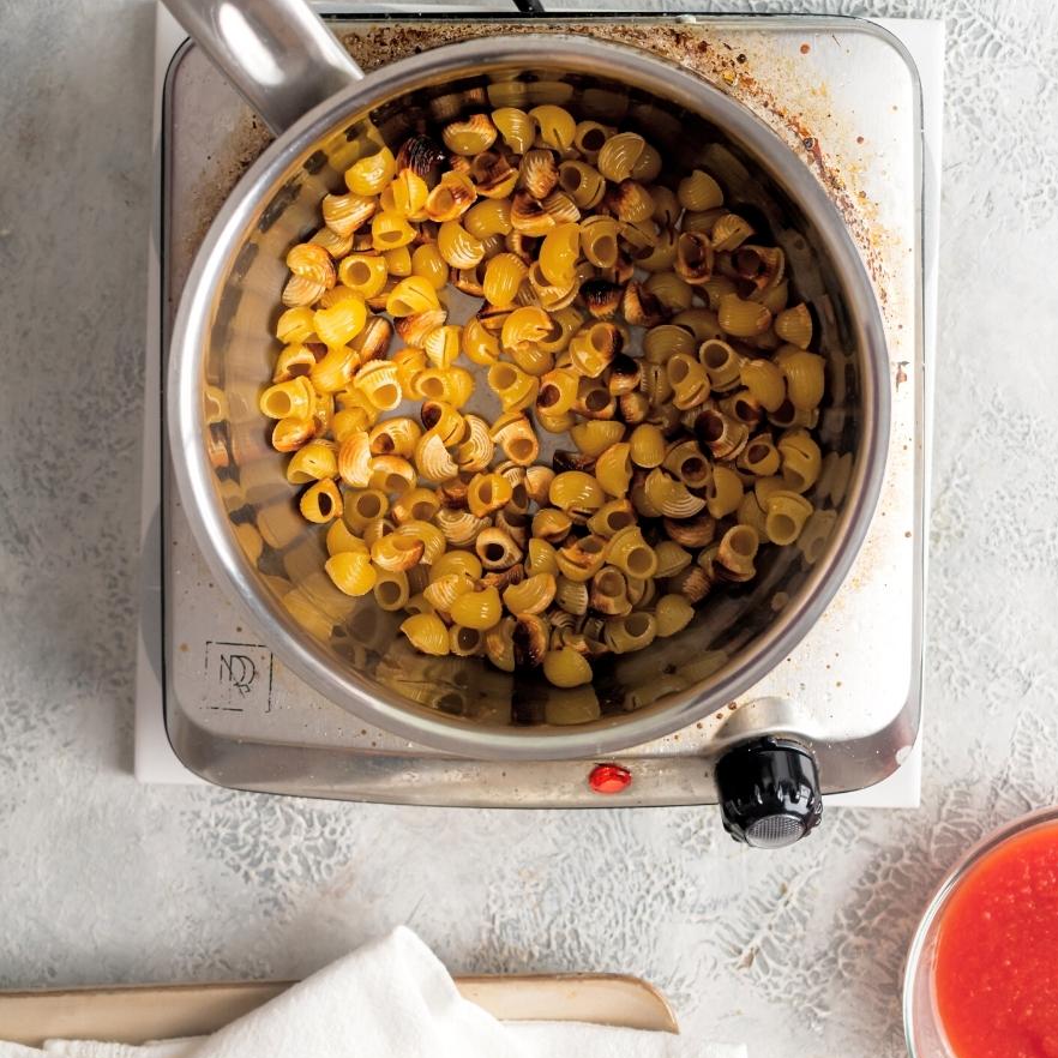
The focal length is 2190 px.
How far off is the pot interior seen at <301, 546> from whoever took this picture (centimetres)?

58.1 centimetres

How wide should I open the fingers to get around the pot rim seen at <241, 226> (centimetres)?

17.5 centimetres

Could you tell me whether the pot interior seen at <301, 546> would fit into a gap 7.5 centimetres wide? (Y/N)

N

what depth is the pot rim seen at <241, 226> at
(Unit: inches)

20.8 inches

